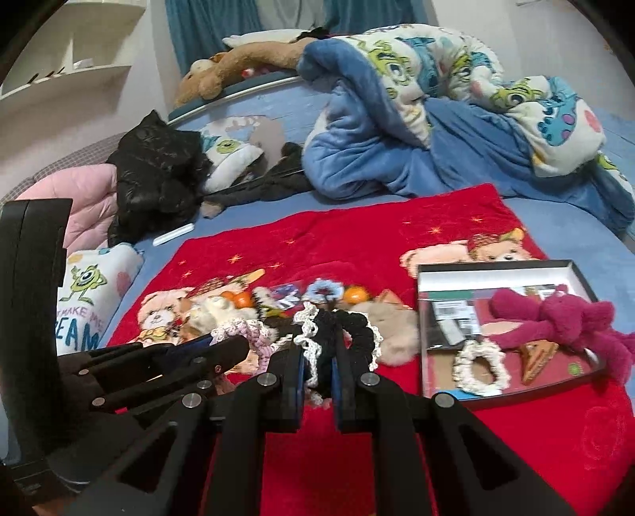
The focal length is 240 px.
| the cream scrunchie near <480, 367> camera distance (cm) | 21.5 |
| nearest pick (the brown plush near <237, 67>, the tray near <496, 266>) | tray |
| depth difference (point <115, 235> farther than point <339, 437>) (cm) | 45.1 |
